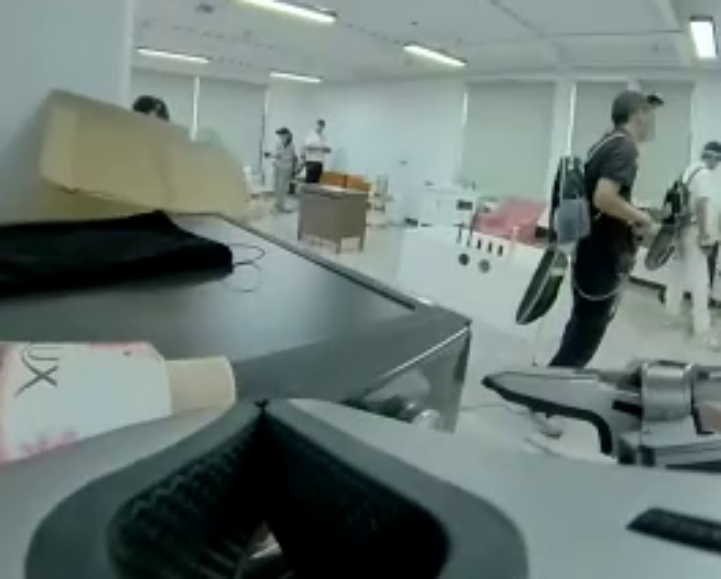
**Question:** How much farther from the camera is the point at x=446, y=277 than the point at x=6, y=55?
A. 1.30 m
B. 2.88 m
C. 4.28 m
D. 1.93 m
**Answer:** B.

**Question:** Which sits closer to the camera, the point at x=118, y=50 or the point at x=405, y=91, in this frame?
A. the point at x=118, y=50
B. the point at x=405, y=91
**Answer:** A.

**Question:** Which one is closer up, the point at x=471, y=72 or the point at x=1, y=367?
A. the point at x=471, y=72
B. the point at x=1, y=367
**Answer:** B.

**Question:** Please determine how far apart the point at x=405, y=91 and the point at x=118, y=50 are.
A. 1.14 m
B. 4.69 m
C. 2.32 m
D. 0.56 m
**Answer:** B.

